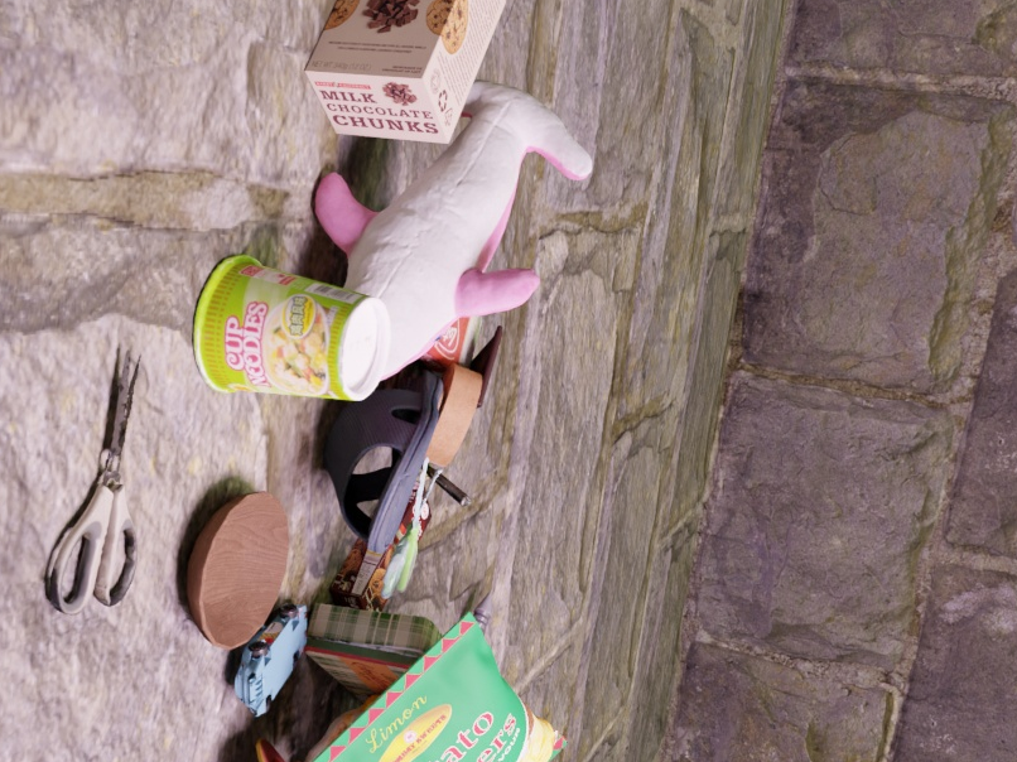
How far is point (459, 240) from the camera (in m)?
0.833
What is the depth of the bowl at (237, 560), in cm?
84.3
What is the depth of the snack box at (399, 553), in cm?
108.5
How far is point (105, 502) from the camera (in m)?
0.698
